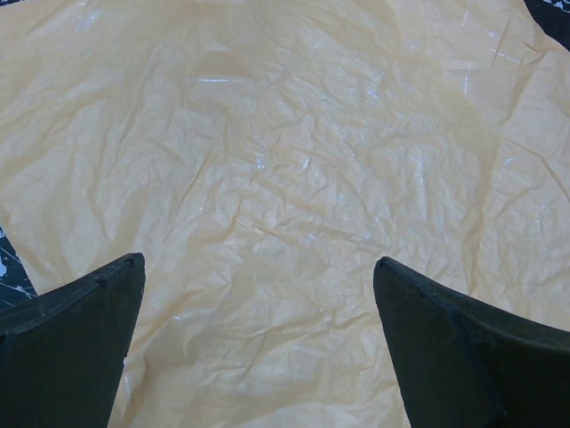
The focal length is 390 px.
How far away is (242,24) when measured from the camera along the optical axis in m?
0.35

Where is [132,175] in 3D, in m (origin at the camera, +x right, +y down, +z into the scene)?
(-0.123, -0.031, 0.306)

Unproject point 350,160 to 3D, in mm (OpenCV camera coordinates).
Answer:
(58, -48, 352)

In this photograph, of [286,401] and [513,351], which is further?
[286,401]

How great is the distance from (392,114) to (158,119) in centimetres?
21.4

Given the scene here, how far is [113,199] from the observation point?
0.30 m

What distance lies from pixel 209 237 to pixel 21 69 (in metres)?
0.21

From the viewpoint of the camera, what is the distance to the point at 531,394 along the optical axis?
0.212ft

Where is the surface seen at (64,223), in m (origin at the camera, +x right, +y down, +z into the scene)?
(-0.170, 0.007, 0.288)

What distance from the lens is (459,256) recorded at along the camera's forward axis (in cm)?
35.6

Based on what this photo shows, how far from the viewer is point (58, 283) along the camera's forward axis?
0.28 m

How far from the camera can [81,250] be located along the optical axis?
286mm

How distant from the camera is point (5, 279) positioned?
0.27m

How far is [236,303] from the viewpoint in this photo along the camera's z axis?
295mm

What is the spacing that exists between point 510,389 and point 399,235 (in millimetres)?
285

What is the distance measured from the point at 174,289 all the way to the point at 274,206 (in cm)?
10.6

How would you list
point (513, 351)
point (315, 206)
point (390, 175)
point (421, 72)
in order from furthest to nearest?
point (421, 72), point (390, 175), point (315, 206), point (513, 351)

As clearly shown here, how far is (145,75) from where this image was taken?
12.76 inches

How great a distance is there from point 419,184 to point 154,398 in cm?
28.5

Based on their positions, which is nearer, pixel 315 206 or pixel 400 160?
pixel 315 206

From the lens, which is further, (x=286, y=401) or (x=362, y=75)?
(x=362, y=75)

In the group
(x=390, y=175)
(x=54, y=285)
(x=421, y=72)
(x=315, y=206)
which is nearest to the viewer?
(x=54, y=285)

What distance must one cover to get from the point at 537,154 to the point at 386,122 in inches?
6.32
